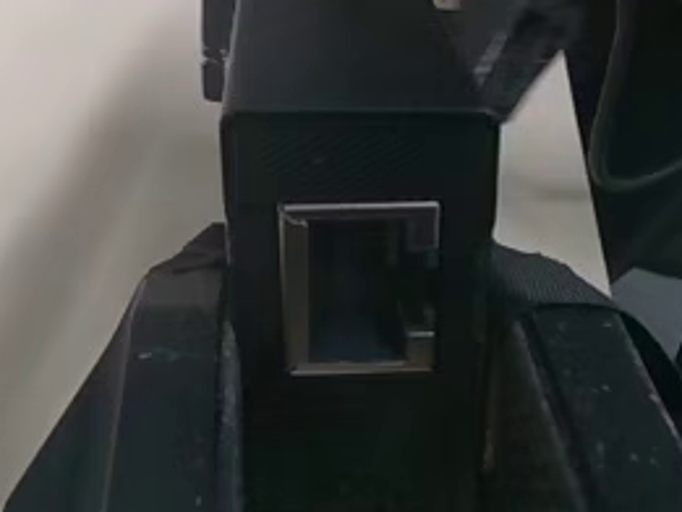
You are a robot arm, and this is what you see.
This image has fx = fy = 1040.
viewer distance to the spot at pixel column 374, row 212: 0.077 metres
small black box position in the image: column 361, row 330
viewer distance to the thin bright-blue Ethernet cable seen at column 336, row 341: No thin bright-blue Ethernet cable in view
